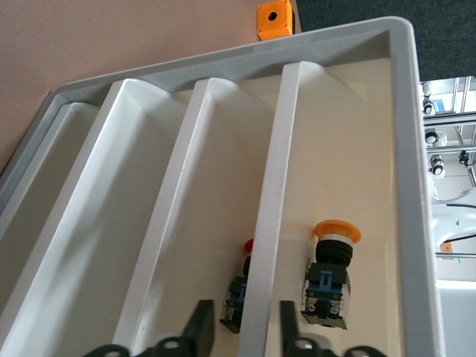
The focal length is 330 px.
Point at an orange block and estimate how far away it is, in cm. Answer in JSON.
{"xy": [276, 14], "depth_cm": 75.2}
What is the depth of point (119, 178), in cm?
23.6
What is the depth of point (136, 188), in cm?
25.1
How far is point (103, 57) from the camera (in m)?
0.336
